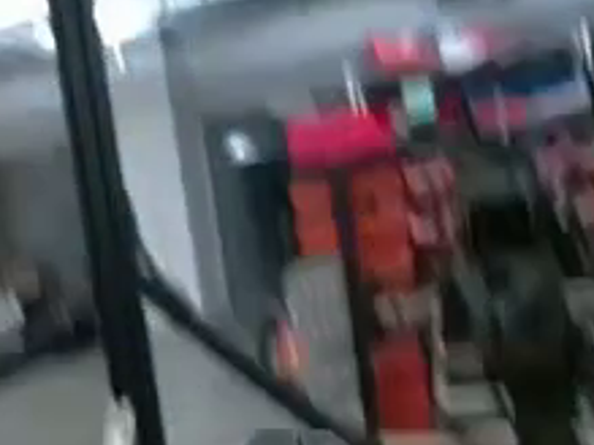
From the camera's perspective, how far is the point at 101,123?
768 mm

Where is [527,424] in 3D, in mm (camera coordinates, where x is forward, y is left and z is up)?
(756, -194, -173)

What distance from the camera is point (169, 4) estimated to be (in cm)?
458.8

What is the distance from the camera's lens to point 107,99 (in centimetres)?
77.5

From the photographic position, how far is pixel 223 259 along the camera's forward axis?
4.653 meters

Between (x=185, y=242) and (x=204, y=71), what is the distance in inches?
35.09

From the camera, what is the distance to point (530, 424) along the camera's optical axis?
75.6 cm

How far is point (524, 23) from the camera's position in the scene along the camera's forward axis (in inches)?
178.62

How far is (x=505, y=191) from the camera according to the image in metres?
0.680

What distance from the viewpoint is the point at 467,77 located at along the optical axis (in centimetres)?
309.0

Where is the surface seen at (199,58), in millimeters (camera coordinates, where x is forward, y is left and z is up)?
(4623, 519, 840)

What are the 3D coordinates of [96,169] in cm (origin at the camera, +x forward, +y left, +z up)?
(76.5, 17.8, 4.6)

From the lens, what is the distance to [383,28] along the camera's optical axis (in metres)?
4.614
